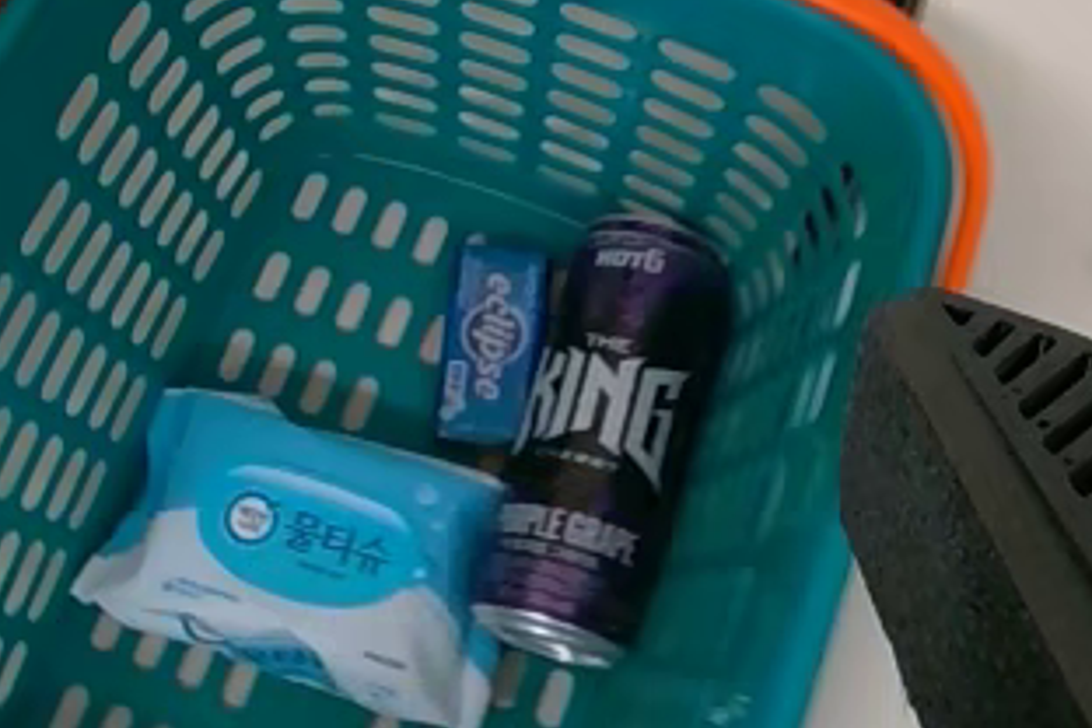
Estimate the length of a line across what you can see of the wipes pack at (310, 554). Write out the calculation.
Physical size ≈ 8.3 cm
Edge pixels: (273, 669), (349, 440)
Size in pixels = √((349 − 273)² + (669 − 440)²) = 241 px
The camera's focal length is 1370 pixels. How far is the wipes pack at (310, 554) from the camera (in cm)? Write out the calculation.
Depth = focal length × physical size / size in pixels = 1370 × 8.3 / 241 = 47.2 cm
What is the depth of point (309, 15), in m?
0.49
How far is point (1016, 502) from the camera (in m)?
0.09
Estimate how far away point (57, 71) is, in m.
0.39
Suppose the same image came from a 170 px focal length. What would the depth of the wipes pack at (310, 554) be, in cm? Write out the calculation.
Depth = focal length × physical size / size in pixels = 170 × 8.3 / 241 = 5.9 cm
